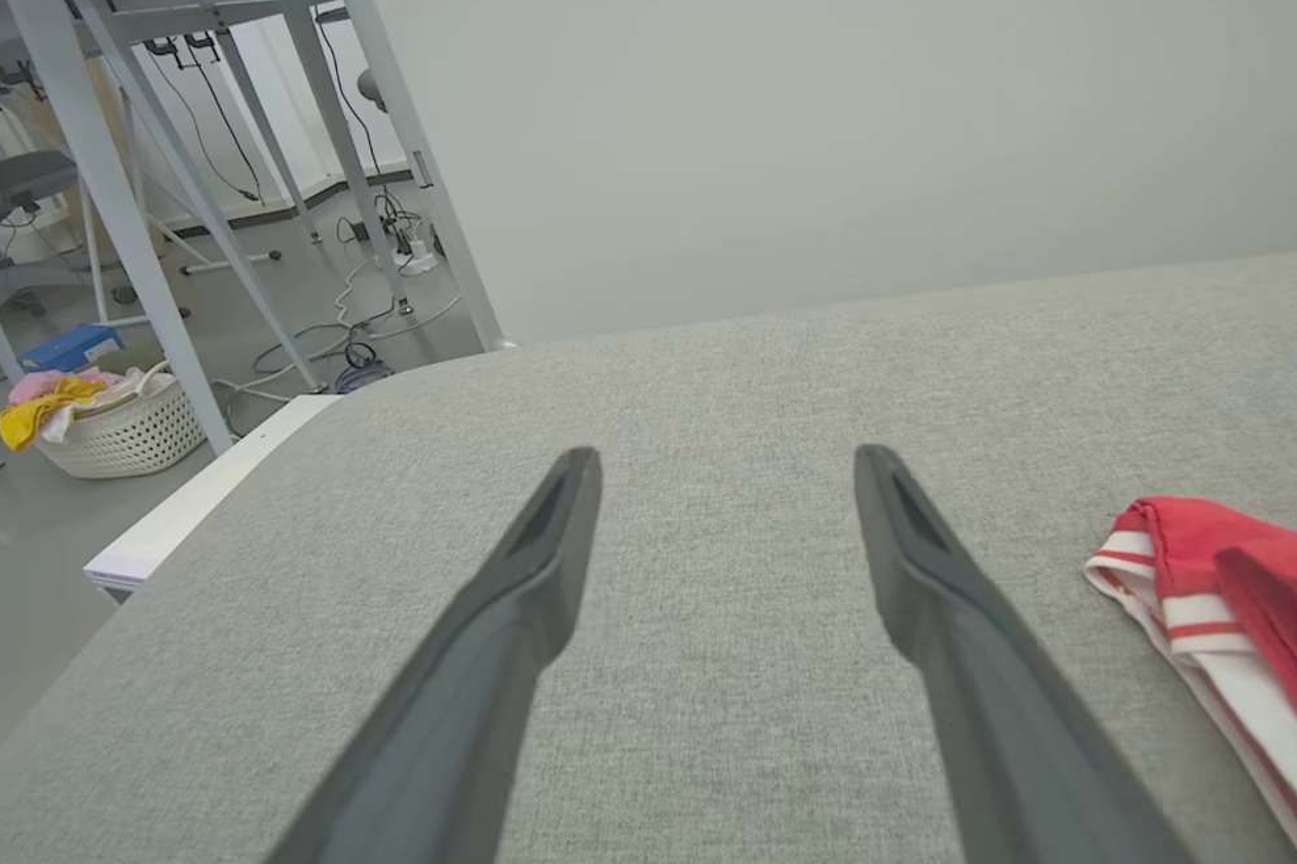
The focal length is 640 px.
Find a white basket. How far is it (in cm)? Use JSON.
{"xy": [126, 441], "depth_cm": 111.0}
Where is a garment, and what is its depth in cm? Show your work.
Location: (26, 415)
Edge pixels: (2, 438), (82, 378)
Size in pixels = sqrt((82 - 2)^2 + (438 - 378)^2) = 100 px
Real size ≈ 17.2 cm
Depth = focal length * real size / size in pixels = 640 * 17.2 / 100 = 110.1 cm
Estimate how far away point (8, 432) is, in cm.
104.0
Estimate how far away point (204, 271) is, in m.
2.357
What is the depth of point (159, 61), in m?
1.992
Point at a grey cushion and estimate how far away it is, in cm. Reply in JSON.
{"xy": [1287, 385], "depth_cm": 26.5}
